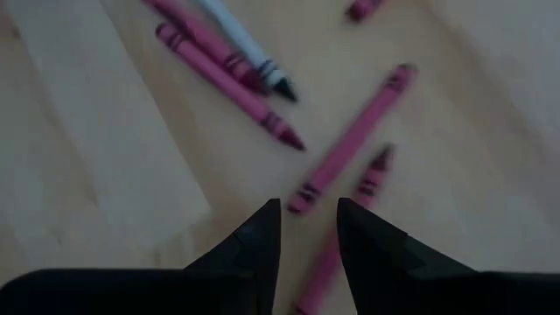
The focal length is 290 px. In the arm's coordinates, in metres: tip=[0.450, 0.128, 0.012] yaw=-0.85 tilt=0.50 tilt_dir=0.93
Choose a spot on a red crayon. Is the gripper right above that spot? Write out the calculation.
Red crayon: at (228, 58)
Spot straight below the gripper: (310, 205)
Error right in the image ≈ -0.038 m
Error up in the image ≈ 0.068 m
Image right, in the arm's axes = (cos(yaw), sin(yaw)) = (cos(-0.85), sin(-0.85)) = (0.660, -0.751)
Image up, in the arm's axes = (-sin(yaw), cos(yaw)) = (0.751, 0.660)
Move = error right × image right + error up × image up = -0.038 × (0.660, -0.751) + 0.068 × (0.751, 0.660) = (0.026, 0.073) m
New position = tip + move = (0.450, 0.128) + (0.026, 0.073) = (0.476, 0.201) m
Distance to move = √(0.026² + 0.073²) = 0.077 m
Lined up (within 0.02 m)? 0.077 ≥ 0.02, so no
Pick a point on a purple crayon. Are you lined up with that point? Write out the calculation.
Purple crayon: at (329, 262)
Spot straight below the gripper: (310, 205)
Error right in the image ≈ 0.007 m
Error up in the image ≈ -0.025 m
Image right, in the arm's axes = (cos(yaw), sin(yaw)) = (cos(-0.85), sin(-0.85)) = (0.660, -0.751)
Image up, in the arm's axes = (-sin(yaw), cos(yaw)) = (0.751, 0.660)
Move = error right × image right + error up × image up = 0.007 × (0.660, -0.751) + (-0.025) × (0.751, 0.660) = (-0.014, -0.022) m
New position = tip + move = (0.450, 0.128) + (-0.014, -0.022) = (0.436, 0.106) m
Distance to move = √((-0.014)² + (-0.022)²) = 0.026 m
Lined up (within 0.02 m)? 0.026 ≥ 0.02, so no
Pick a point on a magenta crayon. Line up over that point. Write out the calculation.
Magenta crayon: at (170, 35)
Spot straight below the gripper: (310, 205)
Error right in the image ≈ -0.068 m
Error up in the image ≈ 0.083 m
Image right, in the arm's axes = (cos(yaw), sin(yaw)) = (cos(-0.85), sin(-0.85)) = (0.660, -0.751)
Image up, in the arm's axes = (-sin(yaw), cos(yaw)) = (0.751, 0.660)
Move = error right × image right + error up × image up = -0.068 × (0.660, -0.751) + 0.083 × (0.751, 0.660) = (0.017, 0.106) m
New position = tip + move = (0.450, 0.128) + (0.017, 0.106) = (0.467, 0.234) m
Distance to move = √(0.017² + 0.106²) = 0.107 m
Lined up already (within 0.02 m)? 0.107 ≥ 0.02, so no
